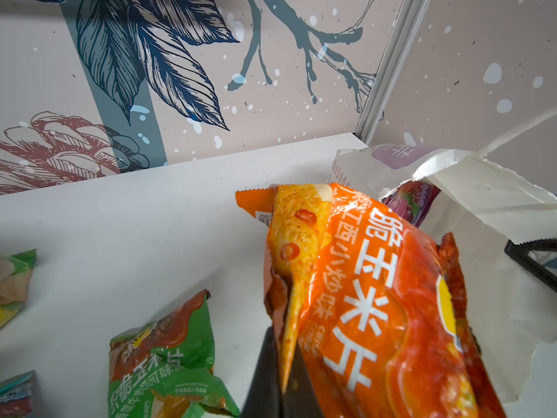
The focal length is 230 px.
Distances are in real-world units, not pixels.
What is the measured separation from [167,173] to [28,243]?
22.2 cm

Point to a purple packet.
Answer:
(412, 200)

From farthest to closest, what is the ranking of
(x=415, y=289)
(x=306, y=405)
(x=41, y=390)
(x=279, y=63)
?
(x=279, y=63) → (x=41, y=390) → (x=415, y=289) → (x=306, y=405)

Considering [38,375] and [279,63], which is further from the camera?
[279,63]

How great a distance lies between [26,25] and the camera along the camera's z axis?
299mm

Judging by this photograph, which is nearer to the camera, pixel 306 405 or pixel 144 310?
pixel 306 405

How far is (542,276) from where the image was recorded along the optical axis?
7.86 inches

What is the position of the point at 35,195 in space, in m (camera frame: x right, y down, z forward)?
(-0.404, -0.021, 0.388)

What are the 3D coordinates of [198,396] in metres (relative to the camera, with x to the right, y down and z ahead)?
(-0.066, 0.145, 0.197)

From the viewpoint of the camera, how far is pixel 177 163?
49.6 cm

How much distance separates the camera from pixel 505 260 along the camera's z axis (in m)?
0.228

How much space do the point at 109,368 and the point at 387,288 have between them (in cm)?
30.1

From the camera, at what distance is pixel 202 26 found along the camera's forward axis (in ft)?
1.285

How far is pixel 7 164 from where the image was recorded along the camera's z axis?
0.375 m

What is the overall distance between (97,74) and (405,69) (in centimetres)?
66.0

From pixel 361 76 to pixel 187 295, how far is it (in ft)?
2.059

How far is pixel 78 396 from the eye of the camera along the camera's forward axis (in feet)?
0.777

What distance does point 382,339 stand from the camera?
7.8 cm
